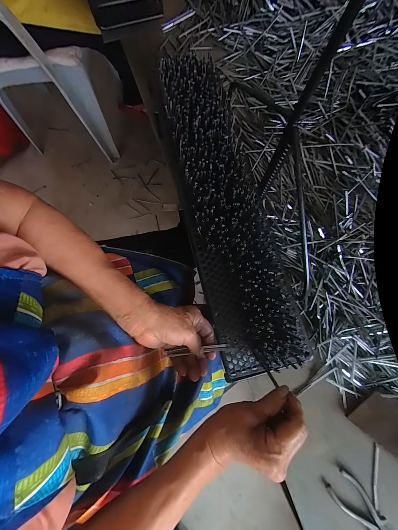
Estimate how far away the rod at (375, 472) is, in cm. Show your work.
Edge pixels: (376, 442), (375, 509)
True size ≈ 11.9 cm
Size in pixels = √((376 − 375)² + (509 − 442)²) = 67 px
Focal length ≈ 230 px
Depth = focal length × true size ÷ size in pixels = 230 × 11.9 ÷ 67 = 40.9 cm
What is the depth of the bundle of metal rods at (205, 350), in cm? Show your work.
Edge pixels: (165, 354), (235, 344)
True size ≈ 10.8 cm
Size in pixels = √((235 − 165)² + (354 − 344)²) = 71 px
Depth = focal length × true size ÷ size in pixels = 230 × 10.8 ÷ 71 = 35.0 cm
